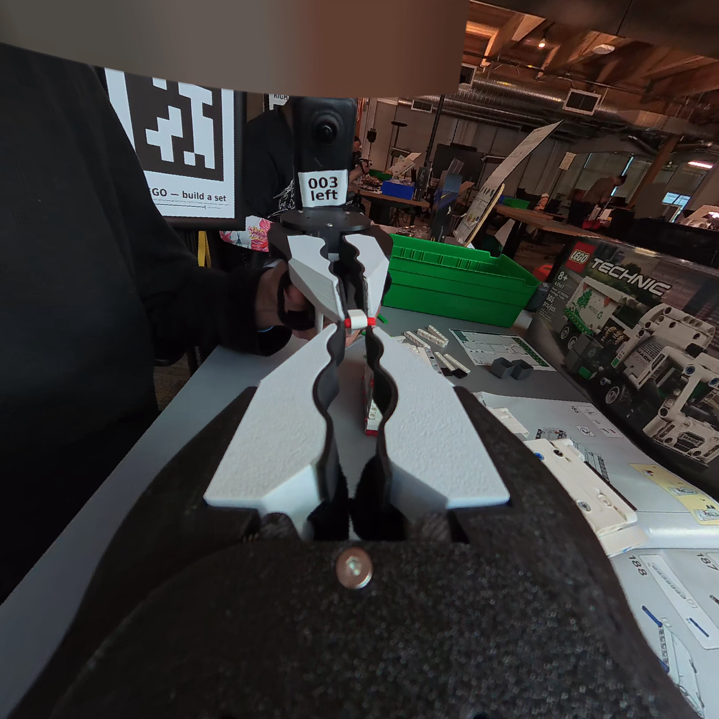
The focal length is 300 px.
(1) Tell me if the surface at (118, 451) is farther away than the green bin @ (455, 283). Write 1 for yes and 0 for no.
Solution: 0
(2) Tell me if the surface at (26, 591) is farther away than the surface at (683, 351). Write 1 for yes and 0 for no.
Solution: 0
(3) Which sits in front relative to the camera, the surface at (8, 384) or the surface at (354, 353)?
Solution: The surface at (8, 384)
